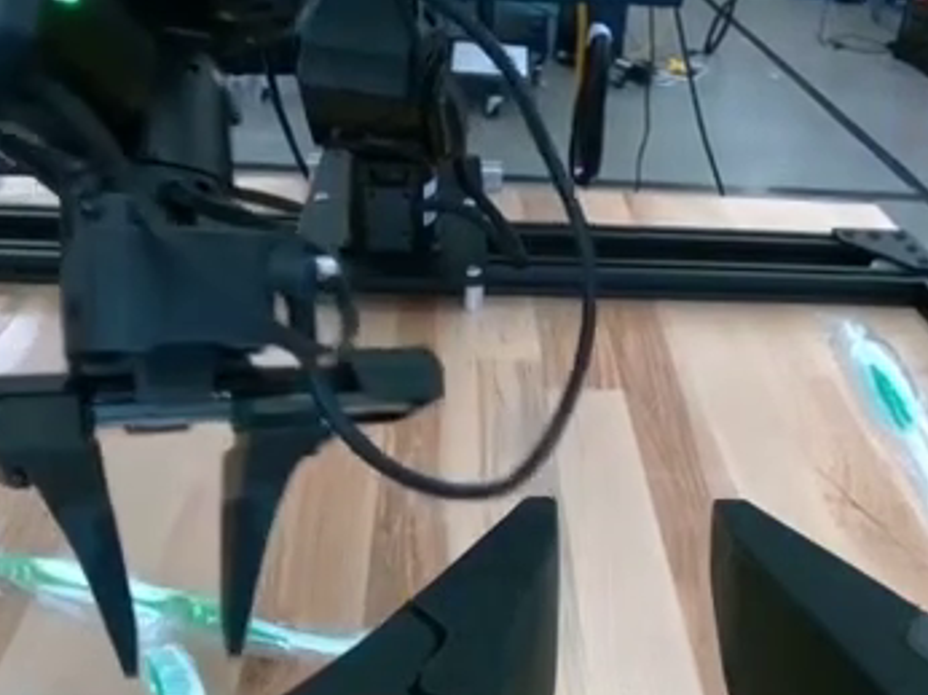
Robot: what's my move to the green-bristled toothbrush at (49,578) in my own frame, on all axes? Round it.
For the jaws to reach the green-bristled toothbrush at (49,578), they need to travel 22 centimetres left, 14 centimetres down and 21 centimetres forward.
